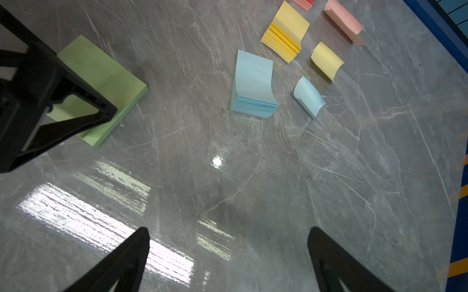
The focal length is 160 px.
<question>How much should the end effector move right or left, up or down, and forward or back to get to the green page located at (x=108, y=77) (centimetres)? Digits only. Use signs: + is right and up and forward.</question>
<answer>(-12.5, +6.9, +11.3)</answer>
